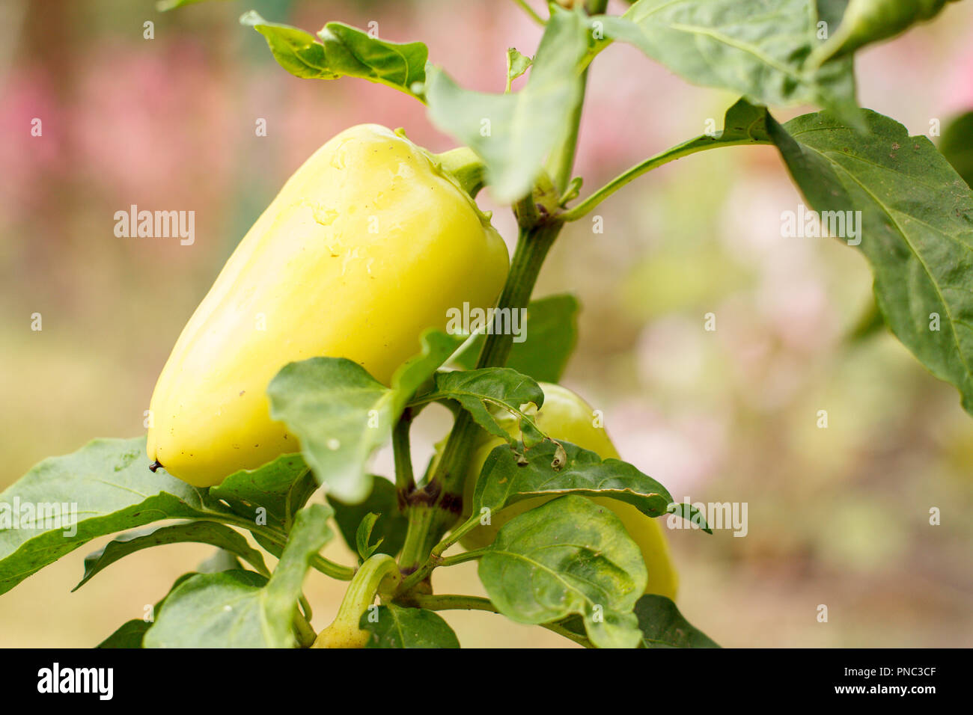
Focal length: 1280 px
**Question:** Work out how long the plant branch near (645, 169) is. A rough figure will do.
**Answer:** about 6 cm

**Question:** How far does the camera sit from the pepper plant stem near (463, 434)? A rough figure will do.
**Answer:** about 34 cm

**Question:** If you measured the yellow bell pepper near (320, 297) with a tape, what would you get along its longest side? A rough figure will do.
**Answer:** about 10 cm

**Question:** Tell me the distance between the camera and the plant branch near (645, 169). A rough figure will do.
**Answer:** about 33 cm

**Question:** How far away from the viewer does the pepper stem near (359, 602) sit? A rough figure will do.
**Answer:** about 29 cm

